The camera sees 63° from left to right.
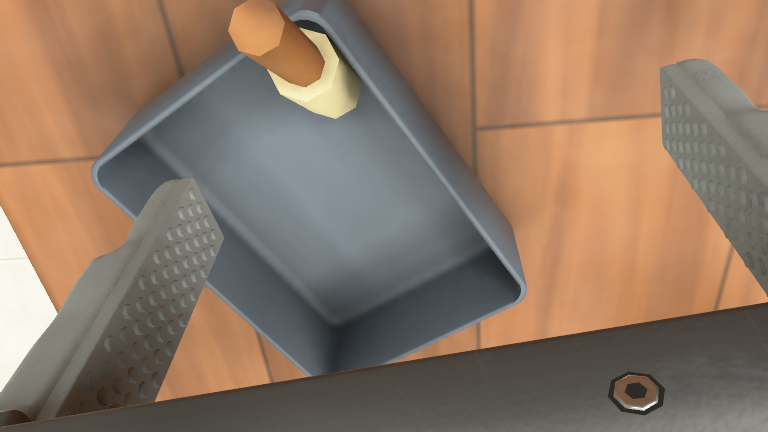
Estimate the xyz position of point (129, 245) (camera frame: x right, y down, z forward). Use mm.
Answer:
(-54, 6, 133)

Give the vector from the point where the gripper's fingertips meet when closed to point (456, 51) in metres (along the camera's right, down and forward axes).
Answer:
(0.023, -0.057, 0.119)

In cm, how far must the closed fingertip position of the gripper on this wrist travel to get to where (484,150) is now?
15.1

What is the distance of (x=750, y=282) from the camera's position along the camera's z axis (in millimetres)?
337

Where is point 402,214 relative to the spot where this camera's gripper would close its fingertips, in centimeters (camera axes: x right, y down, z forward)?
(0.1, 1.3, 16.3)

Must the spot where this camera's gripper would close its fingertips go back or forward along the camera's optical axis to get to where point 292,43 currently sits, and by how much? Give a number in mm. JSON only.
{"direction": "forward", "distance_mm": 29}

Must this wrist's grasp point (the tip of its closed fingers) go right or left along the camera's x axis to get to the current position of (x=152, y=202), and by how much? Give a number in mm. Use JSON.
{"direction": "left", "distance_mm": 63}

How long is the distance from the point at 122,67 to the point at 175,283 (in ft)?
0.584

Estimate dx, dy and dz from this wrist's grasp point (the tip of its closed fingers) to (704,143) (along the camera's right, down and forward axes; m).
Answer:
(0.051, 0.000, -0.035)

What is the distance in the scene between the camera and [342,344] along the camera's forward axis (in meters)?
0.342

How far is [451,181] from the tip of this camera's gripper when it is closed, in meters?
0.103

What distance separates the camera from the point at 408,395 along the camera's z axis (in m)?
0.064

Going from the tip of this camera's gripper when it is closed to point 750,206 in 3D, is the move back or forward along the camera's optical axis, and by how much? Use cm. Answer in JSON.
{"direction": "back", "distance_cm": 5.2}

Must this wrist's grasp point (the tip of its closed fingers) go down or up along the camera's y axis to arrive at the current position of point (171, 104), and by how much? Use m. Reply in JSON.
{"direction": "up", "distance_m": 0.028}

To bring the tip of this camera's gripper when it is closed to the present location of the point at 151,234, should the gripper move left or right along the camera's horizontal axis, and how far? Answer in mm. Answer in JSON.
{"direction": "left", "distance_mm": 59}

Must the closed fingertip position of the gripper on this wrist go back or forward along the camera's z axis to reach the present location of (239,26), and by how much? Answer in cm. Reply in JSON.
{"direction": "forward", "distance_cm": 2.0}

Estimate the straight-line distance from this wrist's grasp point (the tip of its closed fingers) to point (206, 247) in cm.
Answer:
5.7

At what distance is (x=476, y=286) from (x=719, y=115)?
201 mm

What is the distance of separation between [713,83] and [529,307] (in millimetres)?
243

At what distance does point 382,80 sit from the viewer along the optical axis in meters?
0.239
